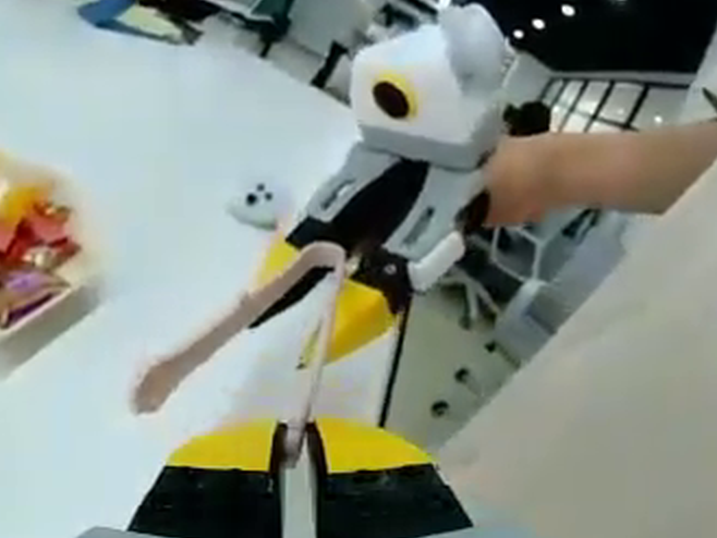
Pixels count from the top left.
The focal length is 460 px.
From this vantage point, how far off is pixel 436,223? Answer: 23.1 centimetres
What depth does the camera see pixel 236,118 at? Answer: 84.9 centimetres
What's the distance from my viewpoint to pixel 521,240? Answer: 247.8 centimetres
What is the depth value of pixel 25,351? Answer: 23.5 centimetres
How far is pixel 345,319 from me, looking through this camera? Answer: 21.3 centimetres
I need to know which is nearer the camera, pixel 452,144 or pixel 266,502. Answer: pixel 266,502
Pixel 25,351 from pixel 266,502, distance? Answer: 25.1 centimetres
